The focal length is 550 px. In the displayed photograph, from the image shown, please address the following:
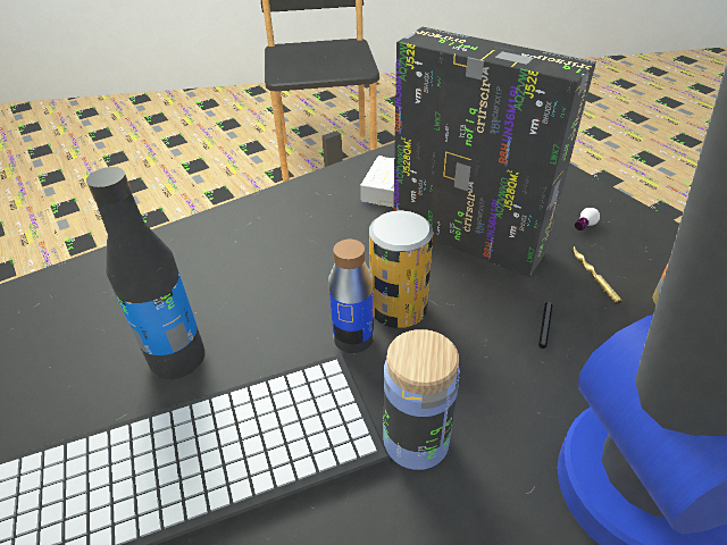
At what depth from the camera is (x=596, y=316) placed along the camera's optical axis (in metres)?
0.633

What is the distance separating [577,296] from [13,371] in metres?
0.640

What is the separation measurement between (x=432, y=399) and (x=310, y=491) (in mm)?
148

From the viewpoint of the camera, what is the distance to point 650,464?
376mm

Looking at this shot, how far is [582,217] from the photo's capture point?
0.742 m

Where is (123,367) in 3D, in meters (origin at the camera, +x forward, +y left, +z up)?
(0.594, 0.259, -0.102)

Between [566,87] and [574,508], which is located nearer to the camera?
[574,508]

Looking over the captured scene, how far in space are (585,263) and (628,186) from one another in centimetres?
186.1

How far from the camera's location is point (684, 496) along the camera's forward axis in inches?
13.80

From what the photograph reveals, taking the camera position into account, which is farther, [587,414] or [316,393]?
[316,393]

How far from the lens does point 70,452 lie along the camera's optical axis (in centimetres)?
50.1

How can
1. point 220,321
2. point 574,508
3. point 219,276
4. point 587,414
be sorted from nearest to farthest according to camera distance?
point 574,508
point 587,414
point 220,321
point 219,276

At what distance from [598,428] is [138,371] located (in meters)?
0.461

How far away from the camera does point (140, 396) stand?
1.853 ft

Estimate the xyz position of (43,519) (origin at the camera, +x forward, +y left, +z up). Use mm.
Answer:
(457, 265, -205)

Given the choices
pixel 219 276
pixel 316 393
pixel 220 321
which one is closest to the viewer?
pixel 316 393

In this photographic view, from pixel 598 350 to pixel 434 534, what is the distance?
7.95 inches

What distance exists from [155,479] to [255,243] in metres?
0.345

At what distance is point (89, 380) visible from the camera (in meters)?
0.581

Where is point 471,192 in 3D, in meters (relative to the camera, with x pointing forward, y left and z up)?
(0.657, -0.130, 0.096)

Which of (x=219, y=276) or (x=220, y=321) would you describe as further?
(x=219, y=276)

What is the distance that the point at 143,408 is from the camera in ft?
1.820

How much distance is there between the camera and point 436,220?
0.716 meters
